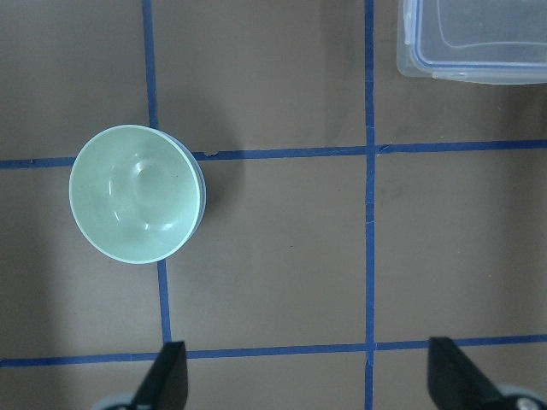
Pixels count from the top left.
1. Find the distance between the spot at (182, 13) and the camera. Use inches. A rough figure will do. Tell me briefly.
The spot at (182, 13) sits about 17 inches away.
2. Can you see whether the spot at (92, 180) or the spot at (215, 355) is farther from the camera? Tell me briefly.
The spot at (215, 355) sits farther back.
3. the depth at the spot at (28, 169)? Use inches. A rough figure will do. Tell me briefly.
Somewhere near 18 inches.
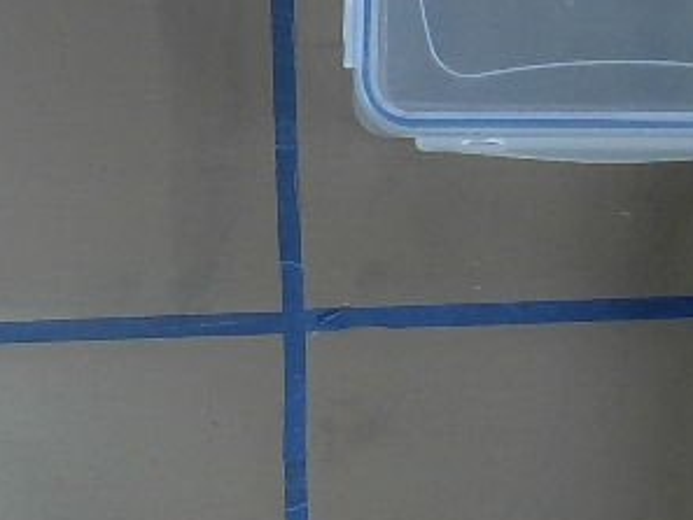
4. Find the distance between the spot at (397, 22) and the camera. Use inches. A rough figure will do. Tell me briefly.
The spot at (397, 22) sits about 16 inches away.
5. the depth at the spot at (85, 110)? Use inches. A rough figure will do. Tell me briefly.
Somewhere near 19 inches.
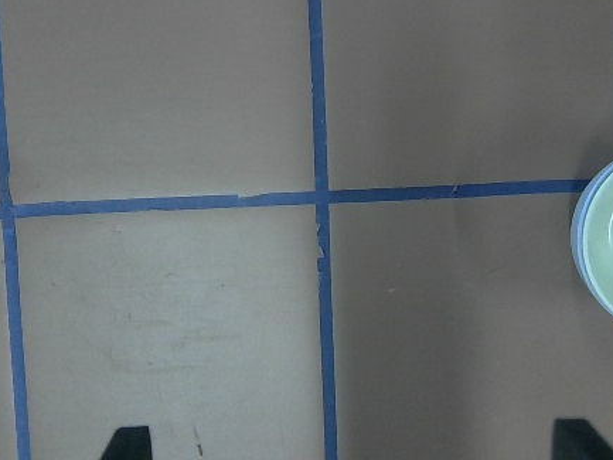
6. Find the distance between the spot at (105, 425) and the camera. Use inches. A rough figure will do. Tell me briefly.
The spot at (105, 425) sits about 21 inches away.
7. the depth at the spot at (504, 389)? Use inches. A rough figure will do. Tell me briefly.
Somewhere near 21 inches.
